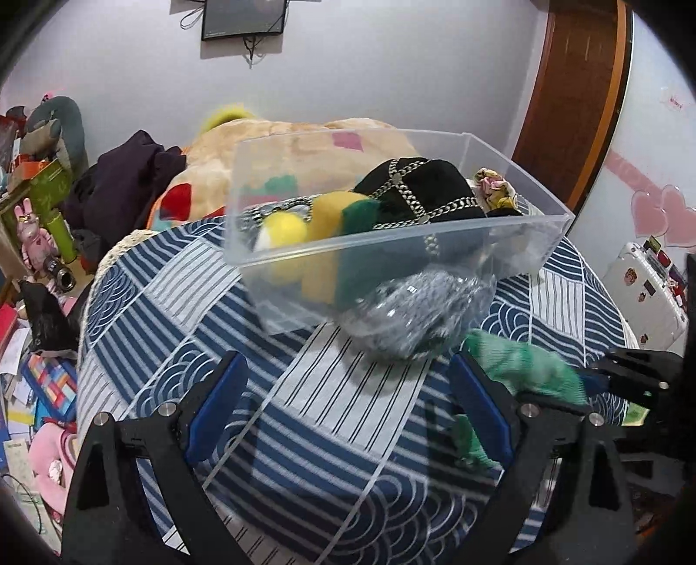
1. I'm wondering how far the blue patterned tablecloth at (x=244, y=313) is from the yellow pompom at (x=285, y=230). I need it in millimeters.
64
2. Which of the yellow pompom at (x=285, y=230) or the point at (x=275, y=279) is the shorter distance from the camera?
point at (x=275, y=279)
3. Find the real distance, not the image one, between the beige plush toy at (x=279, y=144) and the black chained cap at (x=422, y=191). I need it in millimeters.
135
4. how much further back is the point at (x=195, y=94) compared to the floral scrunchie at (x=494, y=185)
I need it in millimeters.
757
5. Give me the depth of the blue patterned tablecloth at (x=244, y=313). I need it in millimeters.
174
